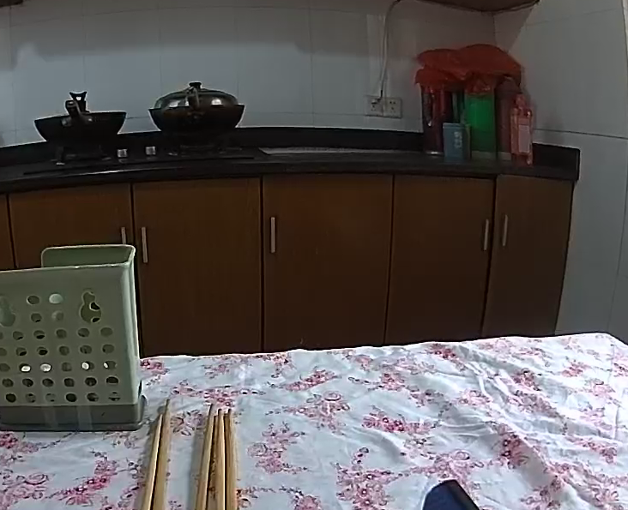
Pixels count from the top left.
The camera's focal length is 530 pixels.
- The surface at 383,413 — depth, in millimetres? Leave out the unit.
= 452
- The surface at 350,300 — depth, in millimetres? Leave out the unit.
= 1698
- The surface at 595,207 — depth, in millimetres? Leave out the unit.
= 1718
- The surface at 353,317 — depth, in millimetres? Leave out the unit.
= 1716
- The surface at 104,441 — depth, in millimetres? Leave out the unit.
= 375
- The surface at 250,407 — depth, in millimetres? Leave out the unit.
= 447
